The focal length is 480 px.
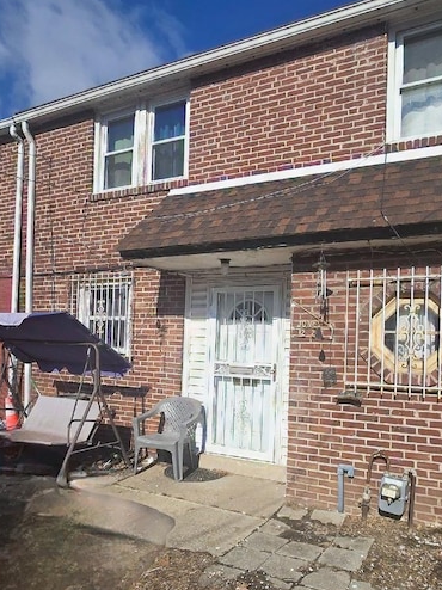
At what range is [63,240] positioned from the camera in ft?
28.5

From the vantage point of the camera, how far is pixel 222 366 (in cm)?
684

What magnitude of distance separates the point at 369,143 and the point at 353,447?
3.55m

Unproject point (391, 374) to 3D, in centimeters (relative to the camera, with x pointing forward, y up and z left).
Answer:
(484, -84, -179)

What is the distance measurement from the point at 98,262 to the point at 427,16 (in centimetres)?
565

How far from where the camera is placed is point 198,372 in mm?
7010

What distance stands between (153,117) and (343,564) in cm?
700

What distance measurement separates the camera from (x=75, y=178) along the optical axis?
28.6ft

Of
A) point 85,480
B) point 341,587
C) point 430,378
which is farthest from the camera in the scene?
point 85,480

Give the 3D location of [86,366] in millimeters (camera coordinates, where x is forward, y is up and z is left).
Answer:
(6691, -1011, 1841)

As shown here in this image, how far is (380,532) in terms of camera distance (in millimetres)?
4322

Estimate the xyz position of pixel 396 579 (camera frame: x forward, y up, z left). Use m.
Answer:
(3.46, -2.25, -1.38)

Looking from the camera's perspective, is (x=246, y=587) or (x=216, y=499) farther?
(x=216, y=499)

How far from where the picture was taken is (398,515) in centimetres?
447

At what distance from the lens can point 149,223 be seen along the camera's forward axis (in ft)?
22.4

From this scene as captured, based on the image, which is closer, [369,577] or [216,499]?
[369,577]

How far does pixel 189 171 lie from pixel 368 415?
175 inches

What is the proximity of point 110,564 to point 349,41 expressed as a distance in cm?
639

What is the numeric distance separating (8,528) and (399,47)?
6964 millimetres

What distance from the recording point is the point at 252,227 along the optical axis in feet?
18.4

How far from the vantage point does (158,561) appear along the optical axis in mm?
3911

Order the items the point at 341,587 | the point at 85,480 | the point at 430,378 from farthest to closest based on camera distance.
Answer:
the point at 85,480 > the point at 430,378 > the point at 341,587

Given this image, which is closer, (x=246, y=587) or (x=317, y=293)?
(x=246, y=587)
